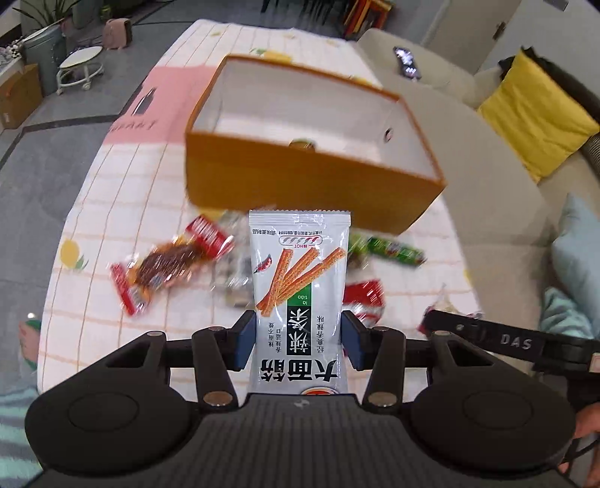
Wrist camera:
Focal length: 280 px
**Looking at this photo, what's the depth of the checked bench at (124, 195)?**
300 mm

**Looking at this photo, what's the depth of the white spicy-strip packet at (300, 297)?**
148 mm

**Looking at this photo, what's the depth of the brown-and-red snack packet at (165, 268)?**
258 mm

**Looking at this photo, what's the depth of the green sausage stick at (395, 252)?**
346 mm

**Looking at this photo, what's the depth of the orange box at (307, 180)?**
286 mm

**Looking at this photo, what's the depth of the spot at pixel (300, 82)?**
379 mm

